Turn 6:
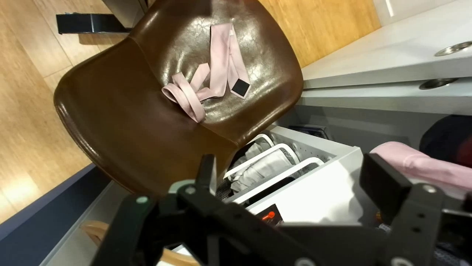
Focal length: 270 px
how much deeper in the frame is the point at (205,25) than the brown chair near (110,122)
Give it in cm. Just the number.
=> 25.8
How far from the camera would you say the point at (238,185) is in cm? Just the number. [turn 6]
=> 79.9
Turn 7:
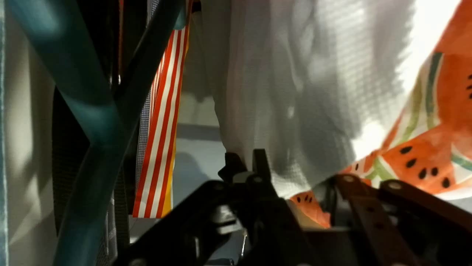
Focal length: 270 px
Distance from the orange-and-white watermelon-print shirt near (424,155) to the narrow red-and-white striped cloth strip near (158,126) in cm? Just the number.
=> 26.1
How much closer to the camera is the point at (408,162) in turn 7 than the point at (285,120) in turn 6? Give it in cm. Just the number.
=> 110.9
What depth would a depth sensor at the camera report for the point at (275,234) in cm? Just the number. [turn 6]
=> 8.3
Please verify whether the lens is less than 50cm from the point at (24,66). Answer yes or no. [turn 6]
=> No.
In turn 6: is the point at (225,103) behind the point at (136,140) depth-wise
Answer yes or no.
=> Yes.
